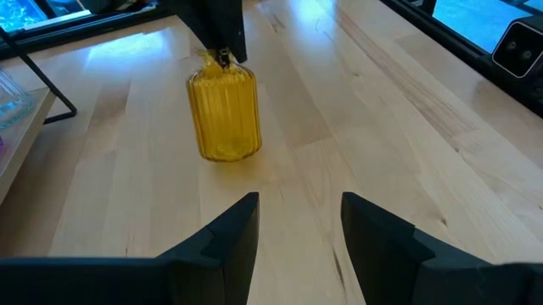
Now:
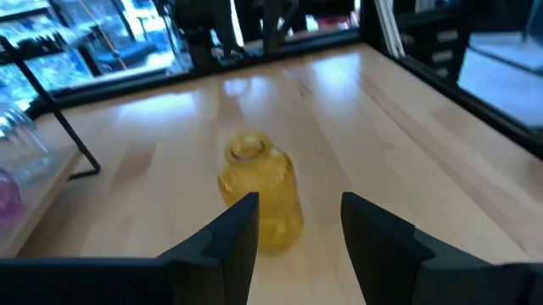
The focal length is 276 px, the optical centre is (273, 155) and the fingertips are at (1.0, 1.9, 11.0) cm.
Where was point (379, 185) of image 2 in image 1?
[344, 110]
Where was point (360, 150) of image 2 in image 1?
[328, 80]
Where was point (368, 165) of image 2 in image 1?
[335, 93]
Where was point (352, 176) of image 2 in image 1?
[319, 104]
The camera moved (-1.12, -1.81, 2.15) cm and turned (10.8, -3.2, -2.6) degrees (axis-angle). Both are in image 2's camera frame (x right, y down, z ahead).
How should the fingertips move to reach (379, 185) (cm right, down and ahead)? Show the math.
In image 1: (344, 110)
Lens distortion: small
Corrected for the turn = (344, 110) rotated by (-10.8, 3.2, 2.6) degrees = (361, 166)
Shift in y = 166 - 185 = -19 px
Pixels from centre = 166 - 155 = 11 px
Depth = (focal length * move down - pixels from centre * move ahead) / shift = (276 * (-1.81) - 11 * 2.15) / (-19) = (-499.56 - 23.65) / (-19) = -523.21 / (-19) = 27.5 cm
Right of the camera = (x - centre x) * depth / focal length = (379 - 273) * 27.5 / 276 = 10.6 cm
Down from the camera = (y - centre y) * depth / focal length = (185 - 155) * 27.5 / 276 = 3.0 cm
From the fingertips = (right, down, depth) - fingertips = (10.6, 3.0, 27.5) - (1.0, 1.9, 11.0) = (9.6, 1.1, 16.5) cm
Would the fingertips close on that exact spot? no
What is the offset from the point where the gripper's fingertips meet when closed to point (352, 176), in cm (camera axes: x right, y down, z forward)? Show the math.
In image 1: (319, 104)
Lens distortion: small, but the point shifts too little to triangulate reliably
Estimated depth ≈ 29.4 cm
Right of the camera = (x - centre x) * depth / focal length = (352 - 273) * 29.4 / 276 = 8.4 cm
Down from the camera = (y - centre y) * depth / focal length = (176 - 155) * 29.4 / 276 = 2.2 cm
From the fingertips = (right, down, depth) - fingertips = (8.4, 2.2, 29.4) - (1.0, 1.9, 11.0) = (7.4, 0.3, 18.4) cm
Would the fingertips close on that exact spot? no
